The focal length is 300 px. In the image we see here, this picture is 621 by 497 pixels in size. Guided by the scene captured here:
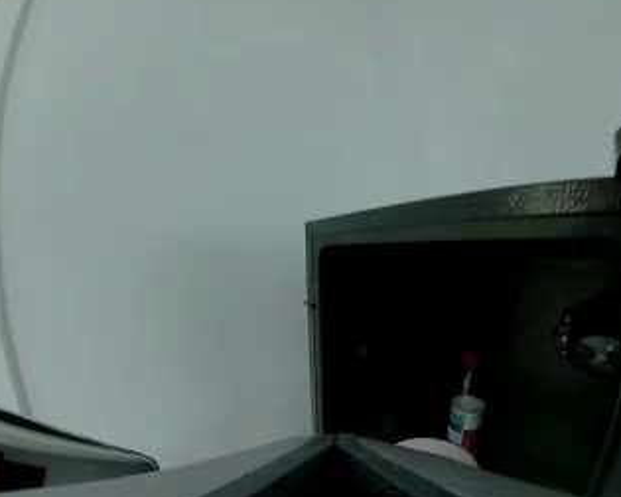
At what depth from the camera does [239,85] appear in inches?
25.35

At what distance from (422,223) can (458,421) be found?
1.393ft

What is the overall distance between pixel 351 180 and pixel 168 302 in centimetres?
52.3

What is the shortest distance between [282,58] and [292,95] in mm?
102

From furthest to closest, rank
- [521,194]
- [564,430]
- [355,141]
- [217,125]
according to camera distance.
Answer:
1. [355,141]
2. [217,125]
3. [564,430]
4. [521,194]

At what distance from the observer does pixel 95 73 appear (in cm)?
51.5

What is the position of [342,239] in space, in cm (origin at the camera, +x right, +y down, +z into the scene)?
(3.4, -1.0, 32.5)

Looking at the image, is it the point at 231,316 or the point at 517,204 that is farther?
the point at 231,316

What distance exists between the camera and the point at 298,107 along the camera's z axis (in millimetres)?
705

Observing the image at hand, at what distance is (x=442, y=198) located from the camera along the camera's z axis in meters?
0.21

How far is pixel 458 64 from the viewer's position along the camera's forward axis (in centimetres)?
61.8

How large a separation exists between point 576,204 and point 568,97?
50.0cm

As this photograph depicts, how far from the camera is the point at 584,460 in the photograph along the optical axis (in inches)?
10.77

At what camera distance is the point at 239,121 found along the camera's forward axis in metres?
0.65

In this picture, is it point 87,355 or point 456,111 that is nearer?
point 87,355

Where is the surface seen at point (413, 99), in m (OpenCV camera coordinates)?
(0.295, -0.450, 0.824)

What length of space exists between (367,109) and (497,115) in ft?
1.16

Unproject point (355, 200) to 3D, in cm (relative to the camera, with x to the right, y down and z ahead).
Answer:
(11.7, -12.7, 77.0)

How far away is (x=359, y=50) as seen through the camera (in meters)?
0.78

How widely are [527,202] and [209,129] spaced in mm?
622

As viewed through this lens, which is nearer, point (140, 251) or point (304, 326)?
point (140, 251)

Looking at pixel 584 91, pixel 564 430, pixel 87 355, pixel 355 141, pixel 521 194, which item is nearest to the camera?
pixel 521 194

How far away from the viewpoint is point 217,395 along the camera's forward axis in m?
0.61
